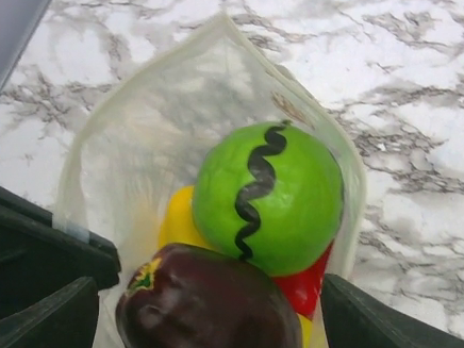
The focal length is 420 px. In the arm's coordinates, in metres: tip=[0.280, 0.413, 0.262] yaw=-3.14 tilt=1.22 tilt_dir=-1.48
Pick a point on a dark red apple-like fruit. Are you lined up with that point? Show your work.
Dark red apple-like fruit: pixel (209, 330)
Spot straight below the gripper: (217, 293)
Error right in the image ~ -0.003 m
Error up in the image ~ -0.014 m
Image right, in the arm's axes = (cos(yaw), sin(yaw)) = (cos(-3.14), sin(-3.14)) = (-1.000, -0.002)
Image up, in the arm's axes = (-sin(yaw), cos(yaw)) = (0.002, -1.000)
Move = error right * image right + error up * image up = -0.003 * (-1.000, -0.002) + (-0.014) * (0.002, -1.000) = (0.003, 0.014) m
Target = tip + move = (0.280, 0.413) + (0.003, 0.014) = (0.283, 0.427) m
Length of the move = sqrt(0.003**2 + 0.014**2) = 0.014 m
Lined up (within 0.02 m)? 0.014 < 0.02, so yes
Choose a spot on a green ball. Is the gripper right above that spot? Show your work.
Green ball: pixel (268, 188)
Spot straight below the gripper: (217, 293)
Error right in the image ~ 0.019 m
Error up in the image ~ 0.049 m
Image right, in the arm's axes = (cos(yaw), sin(yaw)) = (cos(-3.14), sin(-3.14)) = (-1.000, -0.002)
Image up, in the arm's axes = (-sin(yaw), cos(yaw)) = (0.002, -1.000)
Move = error right * image right + error up * image up = 0.019 * (-1.000, -0.002) + 0.049 * (0.002, -1.000) = (-0.019, -0.049) m
Target = tip + move = (0.280, 0.413) + (-0.019, -0.049) = (0.261, 0.364) m
Length of the move = sqrt((-0.019)**2 + (-0.049)**2) = 0.053 m
Lined up (within 0.02 m)? 0.053 >= 0.02, so no
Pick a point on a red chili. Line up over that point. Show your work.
Red chili: pixel (301, 287)
Spot straight below the gripper: (217, 293)
Error right in the image ~ 0.028 m
Error up in the image ~ 0.013 m
Image right, in the arm's axes = (cos(yaw), sin(yaw)) = (cos(-3.14), sin(-3.14)) = (-1.000, -0.002)
Image up, in the arm's axes = (-sin(yaw), cos(yaw)) = (0.002, -1.000)
Move = error right * image right + error up * image up = 0.028 * (-1.000, -0.002) + 0.013 * (0.002, -1.000) = (-0.028, -0.013) m
Target = tip + move = (0.280, 0.413) + (-0.028, -0.013) = (0.252, 0.400) m
Length of the move = sqrt((-0.028)**2 + (-0.013)**2) = 0.031 m
Lined up to begin with (within 0.02 m)? 0.031 >= 0.02, so no
